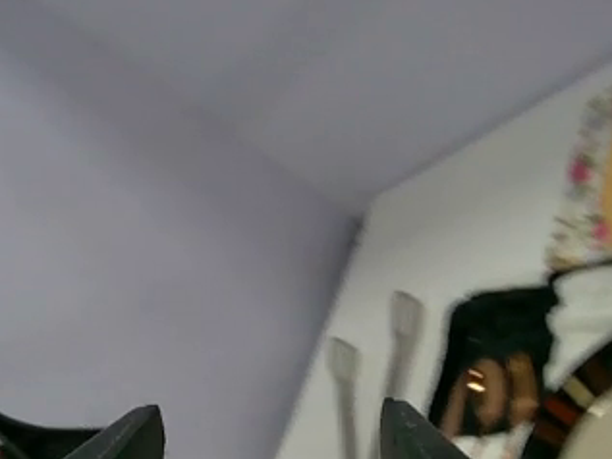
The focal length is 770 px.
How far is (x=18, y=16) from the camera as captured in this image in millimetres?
1016

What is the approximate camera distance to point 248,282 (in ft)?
3.48

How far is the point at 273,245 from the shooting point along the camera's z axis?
110.0 cm

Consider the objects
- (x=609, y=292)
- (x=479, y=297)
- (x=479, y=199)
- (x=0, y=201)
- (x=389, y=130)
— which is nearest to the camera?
(x=609, y=292)

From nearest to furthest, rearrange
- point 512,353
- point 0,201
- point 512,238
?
1. point 512,353
2. point 512,238
3. point 0,201

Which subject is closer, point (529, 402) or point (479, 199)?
point (529, 402)

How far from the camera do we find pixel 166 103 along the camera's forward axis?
108.6 cm

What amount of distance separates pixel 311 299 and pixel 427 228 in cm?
24.1

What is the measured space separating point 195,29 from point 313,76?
16.1 centimetres

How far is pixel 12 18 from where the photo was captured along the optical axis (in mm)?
1012

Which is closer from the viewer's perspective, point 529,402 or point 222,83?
point 529,402

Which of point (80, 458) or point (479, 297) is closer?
point (80, 458)

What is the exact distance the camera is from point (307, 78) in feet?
3.28

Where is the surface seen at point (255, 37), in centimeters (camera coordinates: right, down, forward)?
(-6.2, -23.4, 97.7)

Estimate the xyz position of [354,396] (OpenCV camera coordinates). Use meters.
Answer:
(0.054, 0.186, 0.839)

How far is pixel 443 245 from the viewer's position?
2.873 ft

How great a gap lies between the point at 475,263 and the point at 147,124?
50.5cm

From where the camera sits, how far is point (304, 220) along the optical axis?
114.3cm

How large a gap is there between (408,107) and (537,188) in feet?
0.81

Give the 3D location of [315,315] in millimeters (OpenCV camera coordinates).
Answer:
(14, 125, 1098)

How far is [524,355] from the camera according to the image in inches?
24.35

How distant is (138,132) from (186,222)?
138 millimetres

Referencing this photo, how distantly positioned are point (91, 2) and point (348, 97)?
0.36m
